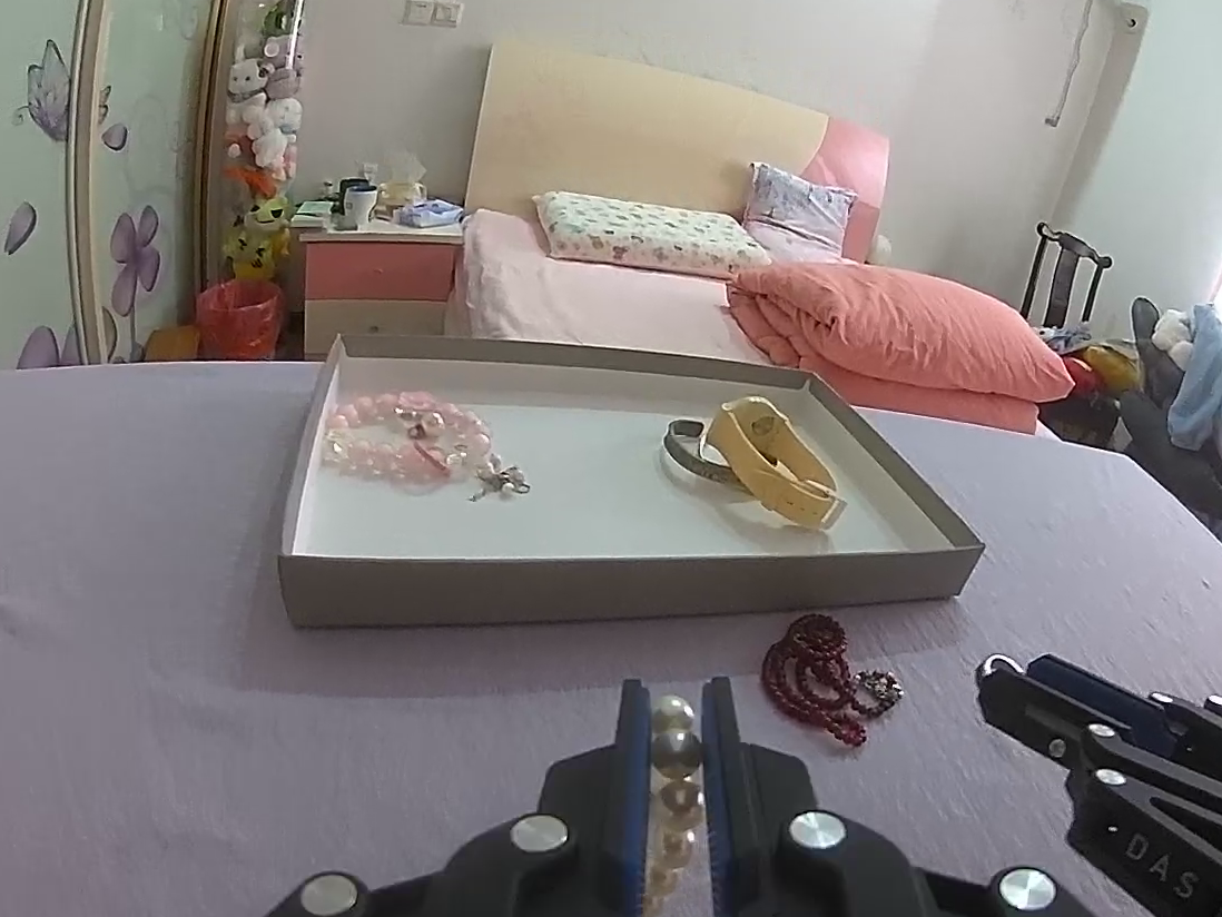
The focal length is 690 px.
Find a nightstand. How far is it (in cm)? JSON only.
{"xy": [385, 277], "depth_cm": 167.8}
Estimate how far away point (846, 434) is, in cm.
44.3
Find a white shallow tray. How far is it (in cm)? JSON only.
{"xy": [613, 533], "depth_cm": 32.4}
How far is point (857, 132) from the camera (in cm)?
212.7
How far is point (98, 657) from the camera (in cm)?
18.3
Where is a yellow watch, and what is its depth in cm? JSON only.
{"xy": [756, 437], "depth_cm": 39.2}
